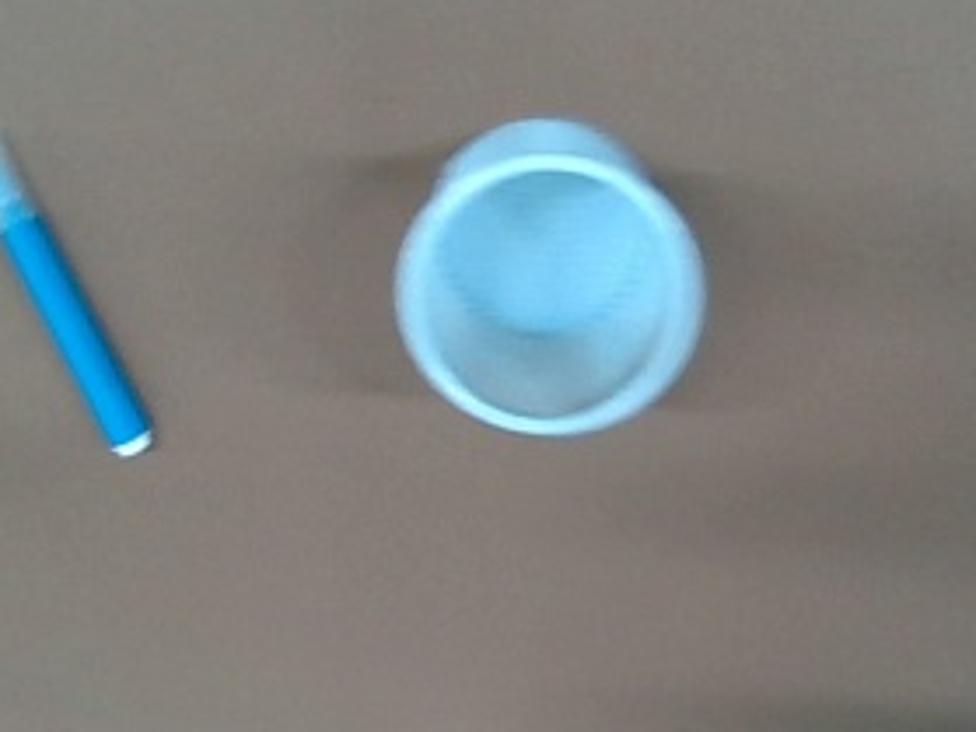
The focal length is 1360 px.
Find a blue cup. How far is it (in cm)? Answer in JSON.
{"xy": [550, 278], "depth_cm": 50.7}
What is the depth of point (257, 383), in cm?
53.4
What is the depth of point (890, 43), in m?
0.481
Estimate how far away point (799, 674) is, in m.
0.583
